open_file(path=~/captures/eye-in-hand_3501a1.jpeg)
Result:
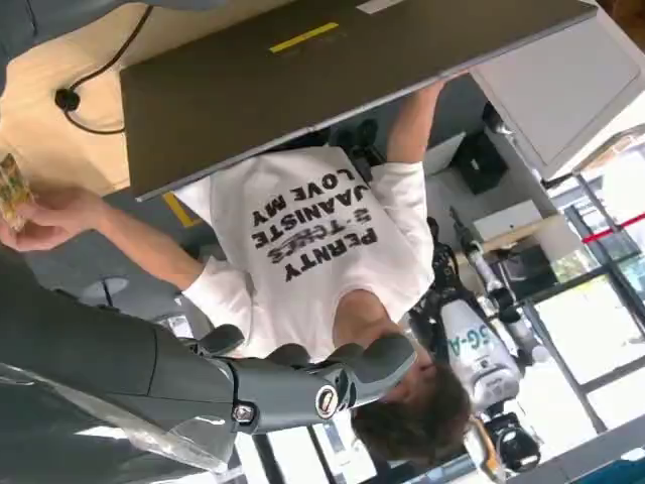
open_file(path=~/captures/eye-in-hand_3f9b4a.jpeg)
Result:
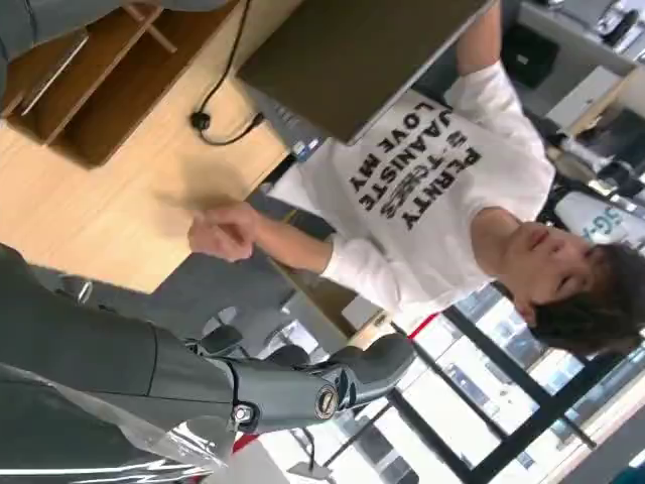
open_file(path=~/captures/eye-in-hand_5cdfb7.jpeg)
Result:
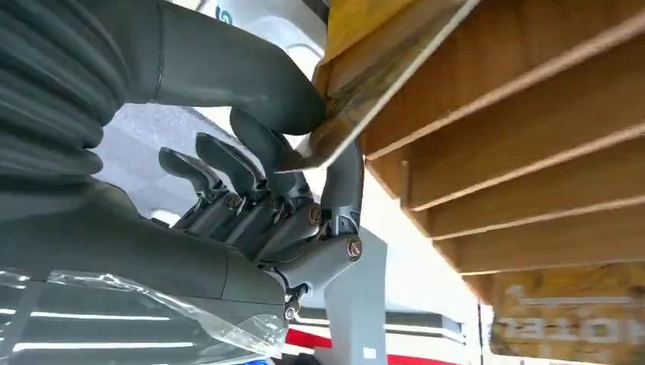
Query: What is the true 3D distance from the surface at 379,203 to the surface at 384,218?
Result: 3.5 cm
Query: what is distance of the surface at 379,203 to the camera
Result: 33.7 cm
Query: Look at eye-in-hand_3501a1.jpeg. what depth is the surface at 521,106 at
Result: 61.8 cm
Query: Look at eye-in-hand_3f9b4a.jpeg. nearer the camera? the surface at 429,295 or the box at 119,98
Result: the box at 119,98
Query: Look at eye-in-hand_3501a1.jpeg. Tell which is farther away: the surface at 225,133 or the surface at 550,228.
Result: the surface at 550,228
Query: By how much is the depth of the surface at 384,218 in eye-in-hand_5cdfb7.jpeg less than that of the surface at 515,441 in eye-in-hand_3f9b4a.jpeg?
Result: 388.7 cm
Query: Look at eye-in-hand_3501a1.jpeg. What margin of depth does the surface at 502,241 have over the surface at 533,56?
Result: 210.7 cm
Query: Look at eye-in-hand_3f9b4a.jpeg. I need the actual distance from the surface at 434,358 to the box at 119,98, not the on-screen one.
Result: 471.2 cm
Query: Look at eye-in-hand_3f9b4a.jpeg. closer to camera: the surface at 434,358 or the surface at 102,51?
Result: the surface at 102,51
